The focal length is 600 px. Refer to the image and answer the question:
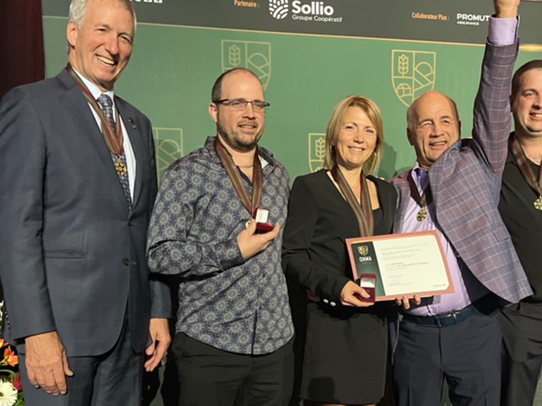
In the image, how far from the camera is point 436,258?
84.1 inches

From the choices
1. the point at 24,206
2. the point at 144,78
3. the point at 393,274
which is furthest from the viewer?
the point at 144,78

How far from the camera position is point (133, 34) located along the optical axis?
1.99 m

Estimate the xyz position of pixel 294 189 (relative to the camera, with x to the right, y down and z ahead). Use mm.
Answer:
(95, -54, 2354)

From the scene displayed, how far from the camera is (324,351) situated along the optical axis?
2237mm

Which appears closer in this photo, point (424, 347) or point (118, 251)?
point (118, 251)

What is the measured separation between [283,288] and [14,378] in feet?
3.41

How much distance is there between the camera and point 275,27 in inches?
123

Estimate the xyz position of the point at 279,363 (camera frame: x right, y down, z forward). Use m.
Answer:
(0.03, 0.58, 2.19)

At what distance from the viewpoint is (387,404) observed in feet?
10.8

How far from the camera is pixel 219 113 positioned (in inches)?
88.2

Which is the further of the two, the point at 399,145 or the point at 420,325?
the point at 399,145

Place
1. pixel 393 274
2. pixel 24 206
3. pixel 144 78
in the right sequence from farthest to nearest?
pixel 144 78, pixel 393 274, pixel 24 206

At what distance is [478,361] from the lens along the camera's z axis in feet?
7.26

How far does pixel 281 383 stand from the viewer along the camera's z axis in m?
2.19

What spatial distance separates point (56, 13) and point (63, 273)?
1547mm

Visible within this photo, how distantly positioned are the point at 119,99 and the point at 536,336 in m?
1.82

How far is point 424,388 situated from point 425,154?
3.04 ft

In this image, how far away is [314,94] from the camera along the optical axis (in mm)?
3197

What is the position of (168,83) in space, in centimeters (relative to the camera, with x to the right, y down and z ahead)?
(-51, -59, 305)

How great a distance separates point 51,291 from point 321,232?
960 mm

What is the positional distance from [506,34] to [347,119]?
0.65 meters
